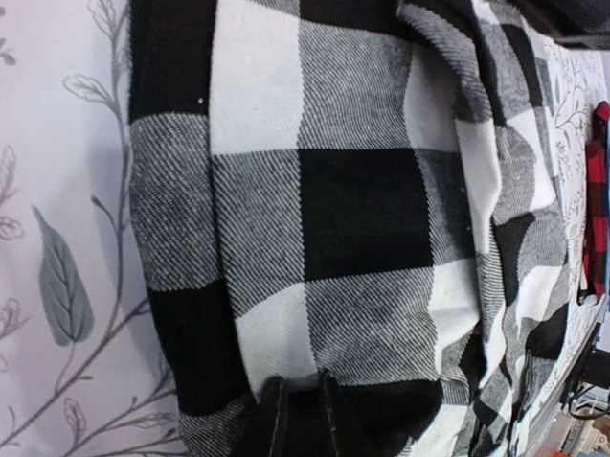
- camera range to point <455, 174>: 102 mm
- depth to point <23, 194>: 57 mm
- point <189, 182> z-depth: 69 mm
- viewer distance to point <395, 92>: 92 mm
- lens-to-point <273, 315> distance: 79 mm
